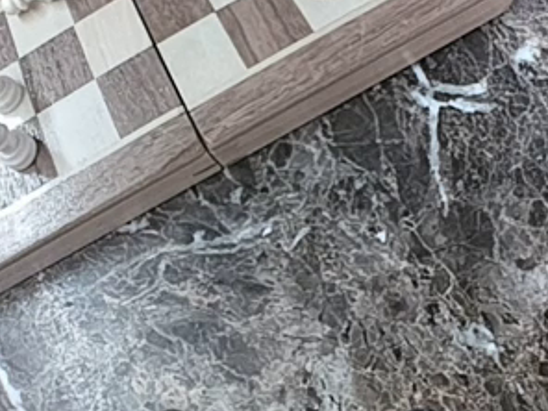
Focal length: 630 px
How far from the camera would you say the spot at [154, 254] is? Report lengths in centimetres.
About 25.7 cm.
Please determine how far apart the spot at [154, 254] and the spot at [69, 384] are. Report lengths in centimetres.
About 6.6 cm.
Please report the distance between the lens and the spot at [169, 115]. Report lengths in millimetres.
About 241 mm.
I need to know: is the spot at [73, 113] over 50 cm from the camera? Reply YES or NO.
NO.
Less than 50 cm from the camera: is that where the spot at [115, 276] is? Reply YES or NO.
YES.
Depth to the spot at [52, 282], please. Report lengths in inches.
About 10.3 in.
